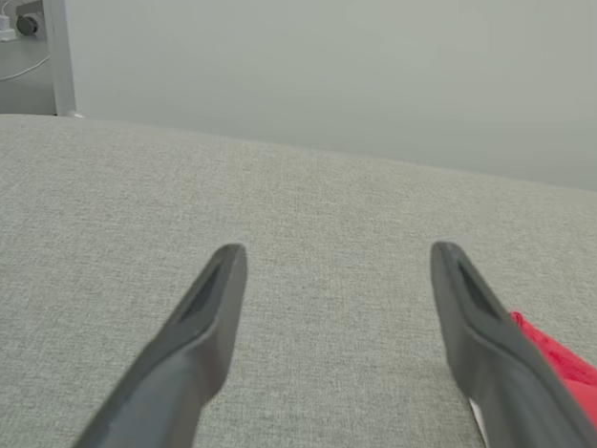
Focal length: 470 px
| the surface at (420, 255) depth estimate (cm) | 32.0 |
| the surface at (339, 134) depth estimate (cm) | 70.6 |
| the surface at (198, 387) depth estimate (cm) | 7.7 |
| the surface at (189, 216) depth estimate (cm) | 32.2 |
| the surface at (65, 381) depth estimate (cm) | 21.3 |
| the surface at (436, 375) depth estimate (cm) | 23.9 |
| the surface at (306, 200) range from camera (cm) | 35.9 |
